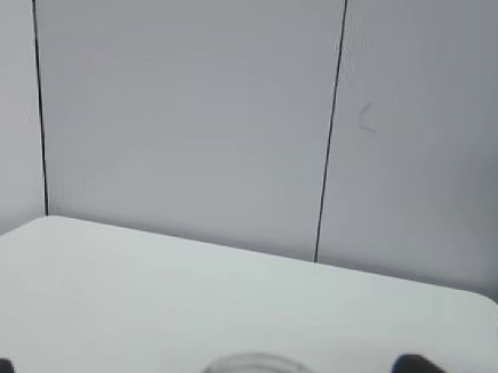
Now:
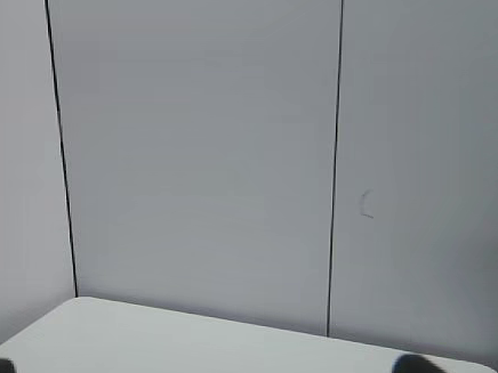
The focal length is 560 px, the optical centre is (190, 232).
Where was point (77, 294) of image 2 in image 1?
[47, 213]
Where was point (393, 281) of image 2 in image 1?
[390, 203]
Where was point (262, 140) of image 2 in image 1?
[260, 42]
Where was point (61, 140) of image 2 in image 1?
[34, 37]
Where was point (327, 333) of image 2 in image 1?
[314, 259]
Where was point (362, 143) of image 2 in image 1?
[370, 47]
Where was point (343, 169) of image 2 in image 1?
[346, 77]
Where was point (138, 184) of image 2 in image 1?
[119, 90]
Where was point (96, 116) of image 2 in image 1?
[75, 10]
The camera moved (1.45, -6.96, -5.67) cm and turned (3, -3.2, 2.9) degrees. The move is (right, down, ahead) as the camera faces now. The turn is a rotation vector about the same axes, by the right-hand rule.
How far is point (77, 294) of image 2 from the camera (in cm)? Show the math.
Same point in image 1: (47, 213)
Lens distortion: small
Without the rotation = (47, 213) rotated by (-3, 3.2, -2.9) degrees = (80, 249)
Shift in y = 249 − 294 = -45 px
Pixels from centre = 249 − 232 = 17 px
Depth = (focal length × move down − pixels from centre × move ahead) ÷ shift = (560 × (-6.96) − 17 × (-5.67)) ÷ (-45) = (-3897.6 − (-96.39)) ÷ (-45) = -3801.21 ÷ (-45) = 84.5 cm
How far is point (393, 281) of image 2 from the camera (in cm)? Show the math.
Same point in image 1: (390, 203)
Lens distortion: small
Without the rotation = (390, 203) rotated by (-3, 3.2, -2.9) degrees = (425, 221)
Shift in y = 221 − 281 = -60 px
Pixels from centre = 221 − 232 = -11 px
Depth = (focal length × move down − pixels from centre × move ahead) ÷ shift = (560 × (-6.96) − (-11) × (-5.67)) ÷ (-60) = (-3897.6 − 62.37) ÷ (-60) = -3959.97 ÷ (-60) = 66.0 cm
